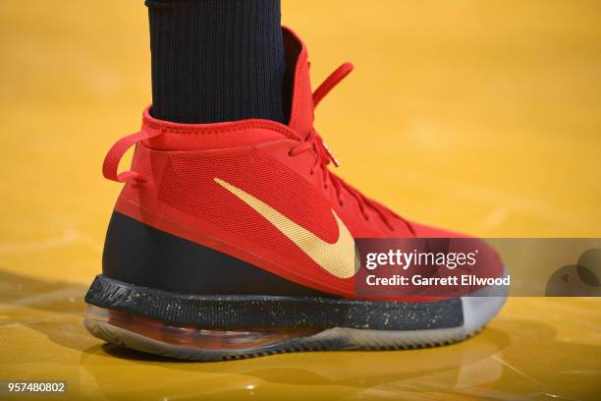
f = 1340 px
> size check: the heel counter or the high-top ankle collar at (246, 127), which wins?
heel counter
> Judging from the image, how far is the high-top ankle collar at (246, 127) from the red basketball sneaker at (253, 245), in cm? Number only.
8.9
